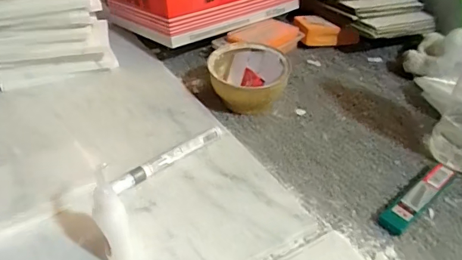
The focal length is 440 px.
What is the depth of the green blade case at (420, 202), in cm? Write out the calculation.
Opposite edges: (446, 167), (385, 229)
Physical size across the line of sight: about 8.8 cm
Size in pixels = sqrt((446 - 385)^2 + (229 - 167)^2) = 87 px
Depth = focal length * physical size / size in pixels = 440 * 8.8 / 87 = 44.5 cm
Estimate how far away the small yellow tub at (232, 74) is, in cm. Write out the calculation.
Opposite edges: (207, 68), (290, 68)
Physical size across the line of sight: about 10.5 cm
Size in pixels = 290 - 207 = 83 px
Depth = focal length * physical size / size in pixels = 440 * 10.5 / 83 = 55.7 cm
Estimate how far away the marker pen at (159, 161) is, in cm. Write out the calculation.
Opposite edges: (112, 189), (220, 128)
Physical size across the line of sight: about 13.0 cm
Size in pixels = sqrt((220 - 112)^2 + (189 - 128)^2) = 124 px
Depth = focal length * physical size / size in pixels = 440 * 13.0 / 124 = 46.1 cm
